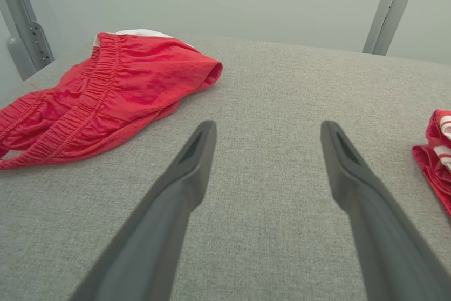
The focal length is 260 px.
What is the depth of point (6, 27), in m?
0.623
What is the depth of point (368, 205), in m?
0.070
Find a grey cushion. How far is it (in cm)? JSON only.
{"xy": [15, 227], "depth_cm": 17.4}
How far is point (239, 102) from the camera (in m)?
0.294
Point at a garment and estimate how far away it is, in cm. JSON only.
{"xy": [121, 89], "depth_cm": 24.1}
